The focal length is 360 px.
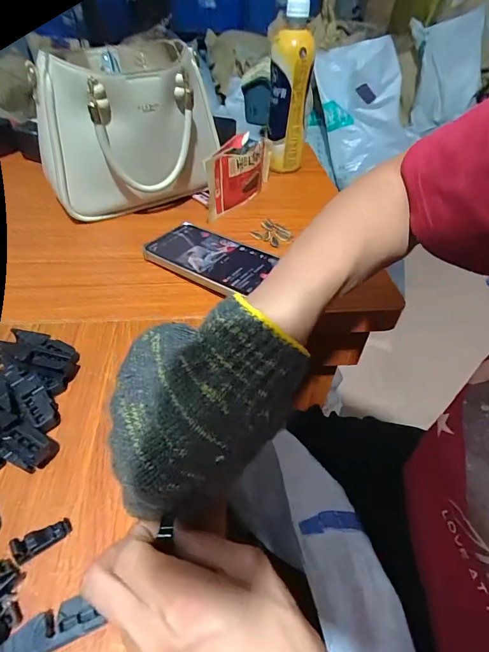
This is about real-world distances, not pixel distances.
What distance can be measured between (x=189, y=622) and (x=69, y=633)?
0.080m

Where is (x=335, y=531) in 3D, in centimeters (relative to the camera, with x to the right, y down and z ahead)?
(7.2, 16.3, 28.8)

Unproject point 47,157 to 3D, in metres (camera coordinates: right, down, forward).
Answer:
(-0.230, -0.196, 0.424)

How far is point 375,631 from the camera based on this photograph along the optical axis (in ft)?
0.785

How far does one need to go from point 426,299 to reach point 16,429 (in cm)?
70.1

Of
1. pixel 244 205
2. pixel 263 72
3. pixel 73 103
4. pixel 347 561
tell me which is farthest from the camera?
pixel 263 72

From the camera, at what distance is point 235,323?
18.5 centimetres

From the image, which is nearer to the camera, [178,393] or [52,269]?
[178,393]

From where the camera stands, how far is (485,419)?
0.715ft

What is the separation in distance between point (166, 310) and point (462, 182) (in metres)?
0.266

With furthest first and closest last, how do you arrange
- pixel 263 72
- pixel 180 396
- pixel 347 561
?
1. pixel 263 72
2. pixel 347 561
3. pixel 180 396

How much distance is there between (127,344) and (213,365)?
17.8 cm

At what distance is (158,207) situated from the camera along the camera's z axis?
0.509m

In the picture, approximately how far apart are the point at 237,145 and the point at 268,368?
43.6 centimetres

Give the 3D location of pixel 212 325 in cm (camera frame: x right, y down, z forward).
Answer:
(-1.7, 0.0, 19.3)

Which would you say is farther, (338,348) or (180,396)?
(338,348)

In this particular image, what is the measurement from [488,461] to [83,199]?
0.486m

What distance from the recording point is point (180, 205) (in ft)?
1.722

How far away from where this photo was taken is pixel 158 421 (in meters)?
0.167

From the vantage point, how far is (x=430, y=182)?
0.766 feet

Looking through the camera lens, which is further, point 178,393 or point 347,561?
point 347,561

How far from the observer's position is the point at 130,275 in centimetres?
40.5

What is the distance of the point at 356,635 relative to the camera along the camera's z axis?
0.775 ft
